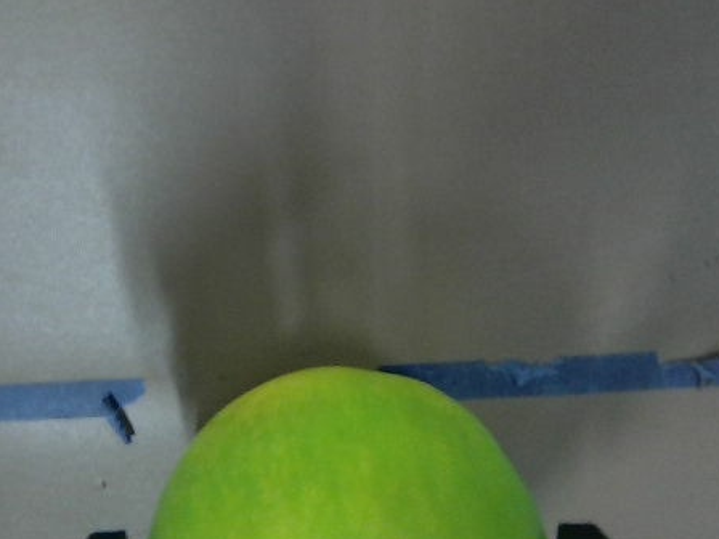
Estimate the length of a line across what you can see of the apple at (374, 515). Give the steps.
Real span ≈ 7.1 cm
Edges: (156, 515), (538, 515)
Span in pixels = 538 - 156 = 382 px
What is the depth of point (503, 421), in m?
0.17
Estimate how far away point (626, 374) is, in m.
0.16
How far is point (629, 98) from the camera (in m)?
0.13
